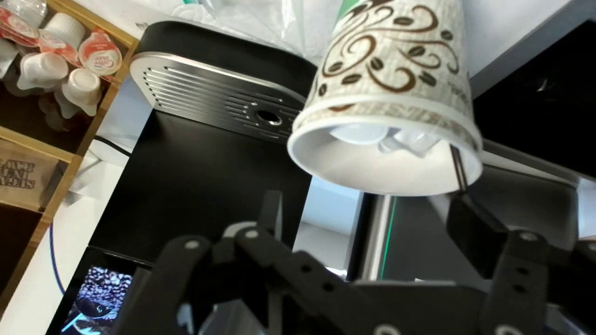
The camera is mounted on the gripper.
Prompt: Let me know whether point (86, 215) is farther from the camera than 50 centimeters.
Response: yes

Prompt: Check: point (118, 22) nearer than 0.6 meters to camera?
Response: yes

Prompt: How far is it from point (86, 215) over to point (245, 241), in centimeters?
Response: About 98.9 centimeters, straight-line.

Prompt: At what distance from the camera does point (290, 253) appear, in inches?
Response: Approximately 3.9 inches.

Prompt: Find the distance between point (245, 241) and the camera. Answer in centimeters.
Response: Close to 11.3 centimeters.

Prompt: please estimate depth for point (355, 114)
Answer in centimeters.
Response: Somewhere near 12.9 centimeters.

